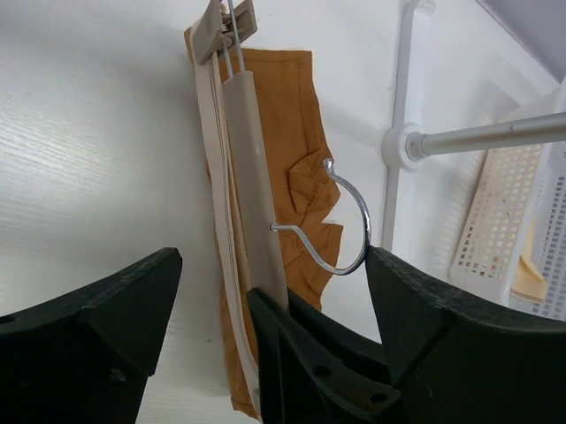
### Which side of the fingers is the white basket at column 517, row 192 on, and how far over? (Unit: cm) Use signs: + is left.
-30.7

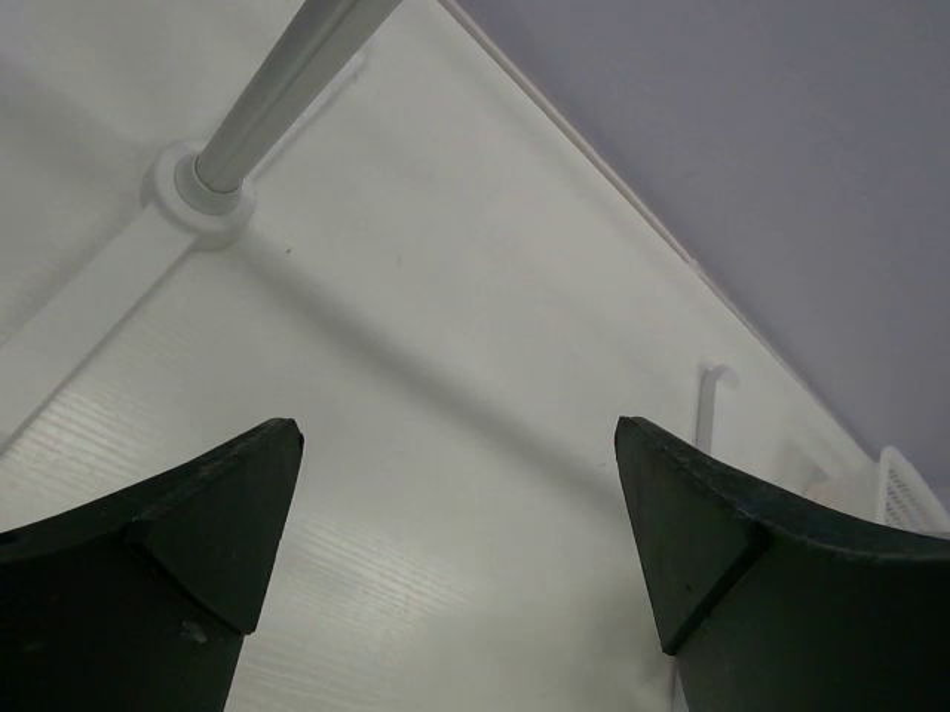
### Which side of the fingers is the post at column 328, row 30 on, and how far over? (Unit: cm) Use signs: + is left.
+4.5

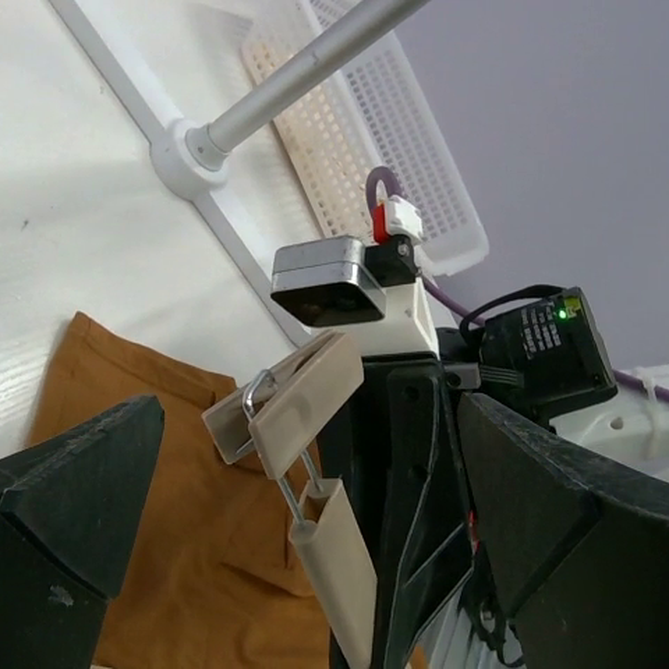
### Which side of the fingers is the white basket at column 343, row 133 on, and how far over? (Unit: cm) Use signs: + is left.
-2.0

